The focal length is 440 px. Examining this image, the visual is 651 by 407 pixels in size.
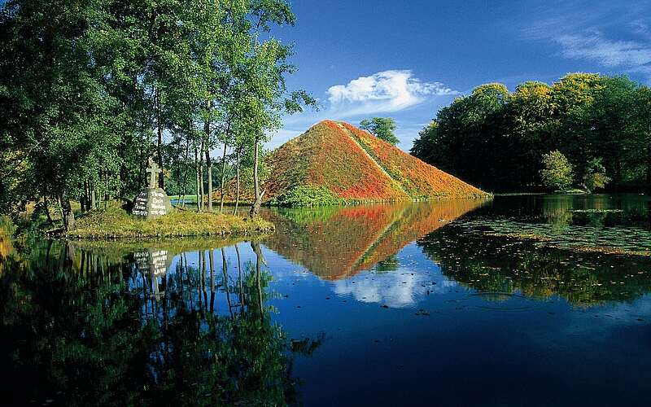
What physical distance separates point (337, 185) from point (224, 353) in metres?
54.5

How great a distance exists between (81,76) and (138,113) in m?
5.24

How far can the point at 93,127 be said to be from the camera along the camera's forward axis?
20.0m

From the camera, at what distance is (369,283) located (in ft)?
39.4

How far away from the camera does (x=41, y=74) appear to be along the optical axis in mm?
19234

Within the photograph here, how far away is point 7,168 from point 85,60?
9.42 m

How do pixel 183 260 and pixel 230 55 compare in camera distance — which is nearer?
pixel 183 260

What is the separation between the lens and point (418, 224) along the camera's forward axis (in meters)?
29.4

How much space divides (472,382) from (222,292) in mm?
6952

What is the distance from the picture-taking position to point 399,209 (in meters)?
45.8

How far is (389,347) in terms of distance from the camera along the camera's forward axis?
7.23m

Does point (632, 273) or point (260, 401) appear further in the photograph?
point (632, 273)

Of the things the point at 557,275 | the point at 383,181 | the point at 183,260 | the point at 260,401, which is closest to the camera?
the point at 260,401

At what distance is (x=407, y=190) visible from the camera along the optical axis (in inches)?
2640

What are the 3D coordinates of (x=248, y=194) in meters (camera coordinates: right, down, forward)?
(-11.28, -1.37, 64.25)

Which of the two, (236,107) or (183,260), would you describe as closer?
(183,260)

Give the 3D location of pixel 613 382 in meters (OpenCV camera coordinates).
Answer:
(3.76, 2.33, 5.71)

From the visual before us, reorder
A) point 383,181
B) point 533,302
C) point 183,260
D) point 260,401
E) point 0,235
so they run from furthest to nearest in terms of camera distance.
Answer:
point 383,181 → point 0,235 → point 183,260 → point 533,302 → point 260,401

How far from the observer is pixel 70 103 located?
69.3 ft

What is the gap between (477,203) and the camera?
5566 centimetres

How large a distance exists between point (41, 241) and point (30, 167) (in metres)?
3.69

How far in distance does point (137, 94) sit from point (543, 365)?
25.6 meters

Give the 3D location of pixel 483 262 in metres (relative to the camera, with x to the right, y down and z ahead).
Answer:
(5.23, 1.95, 14.47)
